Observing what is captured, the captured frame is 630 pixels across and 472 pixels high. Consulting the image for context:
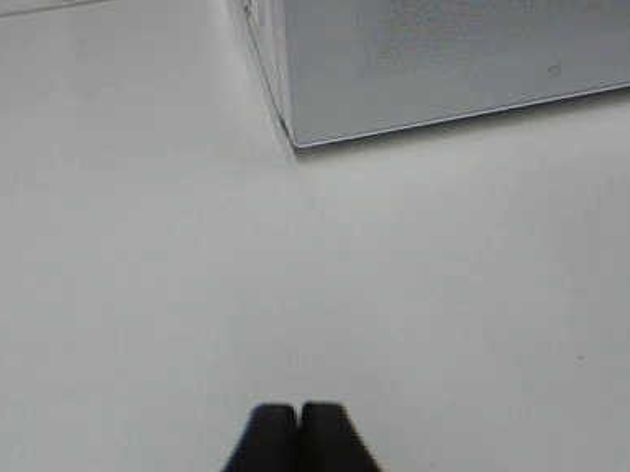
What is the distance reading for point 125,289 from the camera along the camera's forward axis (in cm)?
45.9

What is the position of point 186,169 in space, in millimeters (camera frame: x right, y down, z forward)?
(-84, -43, 527)

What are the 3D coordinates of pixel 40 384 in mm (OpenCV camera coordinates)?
(-142, 77, 416)

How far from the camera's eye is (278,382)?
1.349 feet

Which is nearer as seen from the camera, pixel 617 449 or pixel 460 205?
pixel 617 449

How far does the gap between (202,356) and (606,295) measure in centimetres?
21.8

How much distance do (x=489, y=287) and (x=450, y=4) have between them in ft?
0.528

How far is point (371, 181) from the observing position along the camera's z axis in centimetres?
51.0

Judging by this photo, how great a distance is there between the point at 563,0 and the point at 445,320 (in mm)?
202

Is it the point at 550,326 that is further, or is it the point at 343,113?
the point at 343,113

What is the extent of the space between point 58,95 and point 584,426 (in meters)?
0.419

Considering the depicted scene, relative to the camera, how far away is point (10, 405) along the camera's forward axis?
0.408 meters

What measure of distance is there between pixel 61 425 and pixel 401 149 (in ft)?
0.885

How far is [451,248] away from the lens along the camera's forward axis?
0.469 m

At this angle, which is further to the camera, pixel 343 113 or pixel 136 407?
pixel 343 113

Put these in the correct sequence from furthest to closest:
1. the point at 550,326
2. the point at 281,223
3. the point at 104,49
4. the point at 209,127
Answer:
the point at 104,49, the point at 209,127, the point at 281,223, the point at 550,326

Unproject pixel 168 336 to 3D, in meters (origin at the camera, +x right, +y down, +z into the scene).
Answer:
(-0.079, 0.054, 0.434)

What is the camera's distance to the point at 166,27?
2.110ft

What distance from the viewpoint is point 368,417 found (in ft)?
1.296

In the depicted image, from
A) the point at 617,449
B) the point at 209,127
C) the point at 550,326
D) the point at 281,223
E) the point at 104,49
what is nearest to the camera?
the point at 617,449

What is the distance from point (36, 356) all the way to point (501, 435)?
0.795 ft

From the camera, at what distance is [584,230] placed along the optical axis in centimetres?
47.5

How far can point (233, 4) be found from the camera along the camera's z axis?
66.3 cm
